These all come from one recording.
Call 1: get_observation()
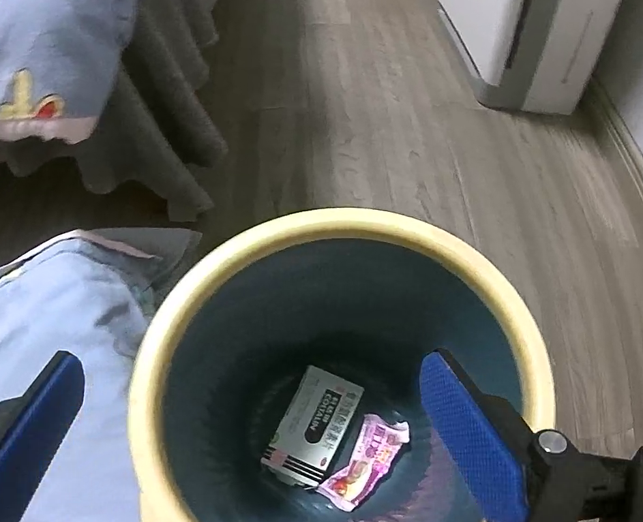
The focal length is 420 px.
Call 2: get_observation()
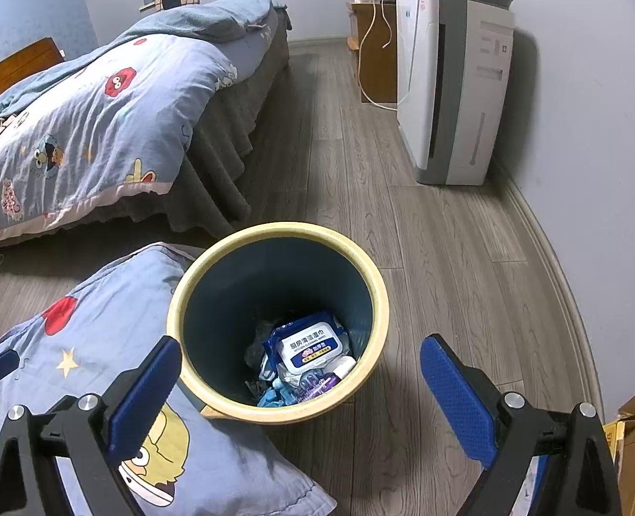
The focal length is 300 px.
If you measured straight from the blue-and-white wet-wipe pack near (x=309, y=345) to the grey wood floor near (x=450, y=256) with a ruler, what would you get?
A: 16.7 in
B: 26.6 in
A
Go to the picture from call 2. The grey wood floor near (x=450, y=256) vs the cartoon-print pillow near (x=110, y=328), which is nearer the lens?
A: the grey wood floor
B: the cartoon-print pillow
B
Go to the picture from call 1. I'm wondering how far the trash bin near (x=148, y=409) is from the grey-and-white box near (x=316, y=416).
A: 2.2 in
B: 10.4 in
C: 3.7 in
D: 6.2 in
B
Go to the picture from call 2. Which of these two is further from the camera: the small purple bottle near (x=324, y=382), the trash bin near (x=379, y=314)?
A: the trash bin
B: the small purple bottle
B
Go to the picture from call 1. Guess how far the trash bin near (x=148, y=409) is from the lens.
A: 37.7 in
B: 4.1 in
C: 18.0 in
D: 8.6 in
D
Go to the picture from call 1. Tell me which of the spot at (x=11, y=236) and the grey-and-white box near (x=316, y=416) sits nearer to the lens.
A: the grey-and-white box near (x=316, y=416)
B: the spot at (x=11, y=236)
A
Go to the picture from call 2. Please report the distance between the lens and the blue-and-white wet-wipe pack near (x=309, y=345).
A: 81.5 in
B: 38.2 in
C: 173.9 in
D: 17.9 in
D
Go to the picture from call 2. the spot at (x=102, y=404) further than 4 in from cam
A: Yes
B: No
B
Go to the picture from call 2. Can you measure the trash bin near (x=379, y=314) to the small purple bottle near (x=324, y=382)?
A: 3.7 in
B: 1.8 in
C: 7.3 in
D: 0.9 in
C
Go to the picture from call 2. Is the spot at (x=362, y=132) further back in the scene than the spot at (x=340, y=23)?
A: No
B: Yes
A
